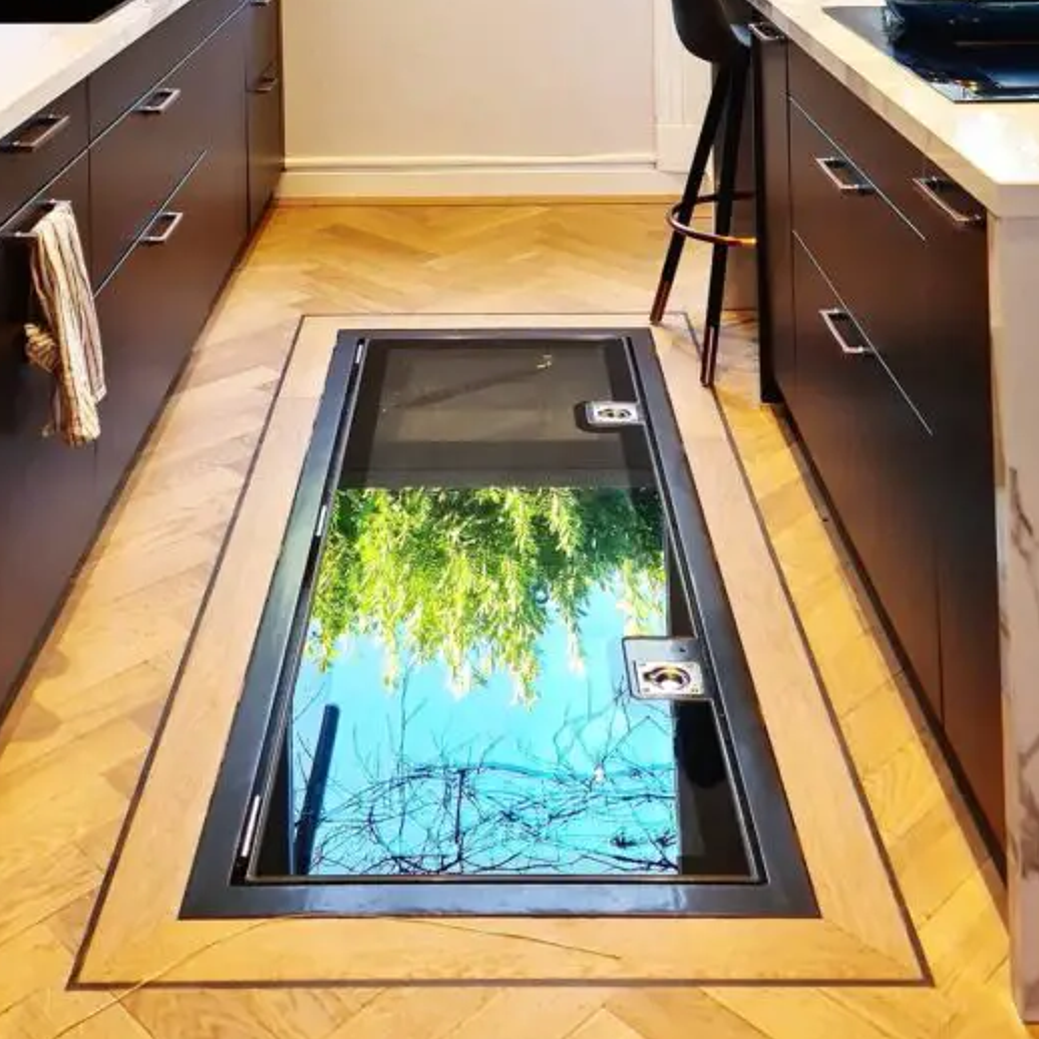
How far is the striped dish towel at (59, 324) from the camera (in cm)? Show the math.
Endpoints: (46, 209), (79, 446)
Real span ~ 32.6 cm
Span in pixels = sqrt((79 - 46)**2 + (446 - 209)**2) = 239 px
Focal length ~ 1840 px
Distance from the camera = focal length * real span / span in pixels = 1840 * 32.6 / 239 = 251.0 cm
